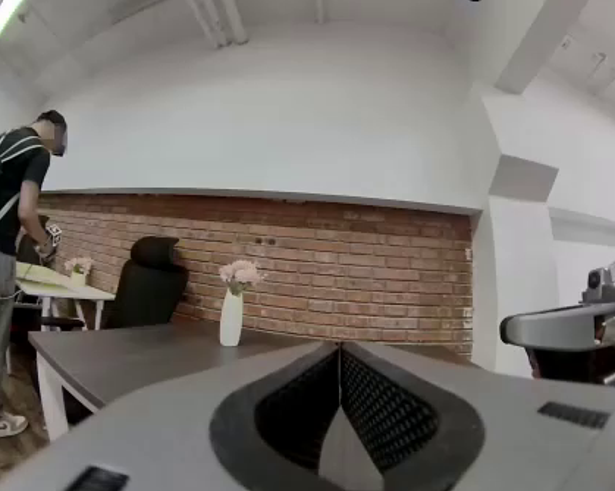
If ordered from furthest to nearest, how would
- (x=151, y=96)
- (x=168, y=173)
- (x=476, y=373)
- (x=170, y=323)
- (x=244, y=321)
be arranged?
(x=151, y=96) → (x=168, y=173) → (x=244, y=321) → (x=170, y=323) → (x=476, y=373)

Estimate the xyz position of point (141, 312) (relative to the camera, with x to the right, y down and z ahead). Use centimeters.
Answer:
(-90.9, 37.4, 107.2)

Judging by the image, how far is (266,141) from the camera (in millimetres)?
1184

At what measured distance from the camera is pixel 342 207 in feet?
3.89

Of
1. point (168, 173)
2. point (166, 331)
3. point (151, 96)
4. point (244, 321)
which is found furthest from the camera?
point (151, 96)

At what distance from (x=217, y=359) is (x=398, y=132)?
1.33 m

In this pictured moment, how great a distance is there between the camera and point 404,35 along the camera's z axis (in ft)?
4.07

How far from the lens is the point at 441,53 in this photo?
3.776ft

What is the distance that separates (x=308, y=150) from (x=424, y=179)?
638 mm

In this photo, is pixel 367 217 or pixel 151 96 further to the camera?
pixel 151 96

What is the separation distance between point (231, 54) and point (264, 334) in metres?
2.10

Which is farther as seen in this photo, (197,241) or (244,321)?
(197,241)

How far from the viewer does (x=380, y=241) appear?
1.11 metres

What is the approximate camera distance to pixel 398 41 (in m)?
1.23

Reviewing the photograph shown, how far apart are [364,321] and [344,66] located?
1.64 metres

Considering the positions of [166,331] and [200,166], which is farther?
[200,166]

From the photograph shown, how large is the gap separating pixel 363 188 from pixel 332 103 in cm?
61.3

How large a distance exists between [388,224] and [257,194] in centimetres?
72.8

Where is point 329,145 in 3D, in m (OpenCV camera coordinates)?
(0.110, -0.540, 1.113)

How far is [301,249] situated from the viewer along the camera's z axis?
3.853 ft

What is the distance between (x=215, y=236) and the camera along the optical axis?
127.7cm

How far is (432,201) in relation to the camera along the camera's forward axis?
96.6 cm

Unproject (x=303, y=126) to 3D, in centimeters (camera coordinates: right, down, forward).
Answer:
(-3.9, -68.2, 116.7)
